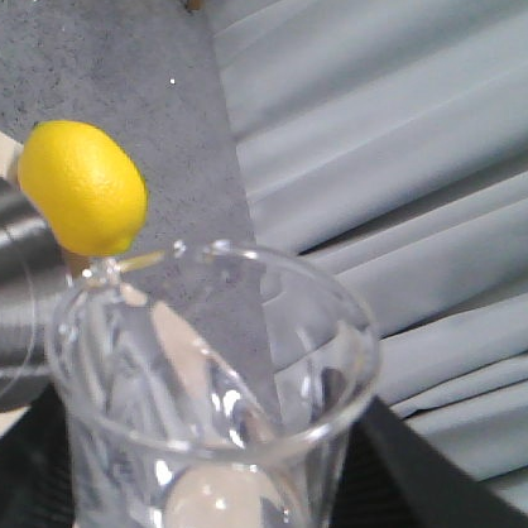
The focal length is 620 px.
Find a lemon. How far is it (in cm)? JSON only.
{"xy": [86, 186], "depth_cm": 33.1}
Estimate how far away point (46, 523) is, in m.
0.09
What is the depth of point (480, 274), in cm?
59.8
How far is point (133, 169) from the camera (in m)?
0.36
